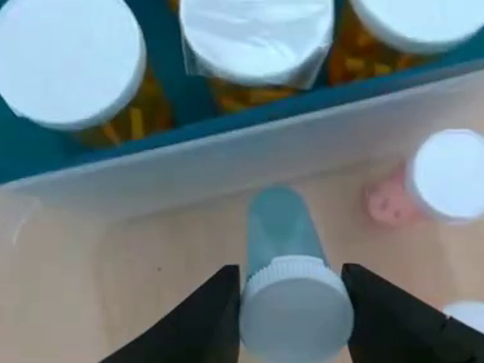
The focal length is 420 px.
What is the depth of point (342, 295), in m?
0.089
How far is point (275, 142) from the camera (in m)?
0.135
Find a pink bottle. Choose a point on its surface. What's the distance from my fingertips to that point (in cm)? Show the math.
Where the fingertips would meet: at (289, 279), depth: about 10.9 cm
Pink bottle: at (443, 186), depth: about 11.7 cm
Ahead = object depth - fingertip depth = 11.7 - 10.9 = 0.8 cm
Right of the fingertips: about 4.4 cm
Down from the fingertips: about -2.5 cm
Total distance = sqrt(ahead^2 + right^2 + down^2) = sqrt(0.8^2 + 4.4^2 + (-2.5)^2) = 5.1 cm
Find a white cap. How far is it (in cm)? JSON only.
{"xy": [67, 49], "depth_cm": 11.8}
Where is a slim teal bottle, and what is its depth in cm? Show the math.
Pixel: (296, 308)
Edges: (248, 277), (338, 277)
Span in the image = 338 - 248 = 90 px
True span: about 2.0 cm
Distance from the camera = focal length * true span / span in the image = 420 * 2.0 / 90 = 9.3 cm
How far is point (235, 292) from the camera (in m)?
0.089
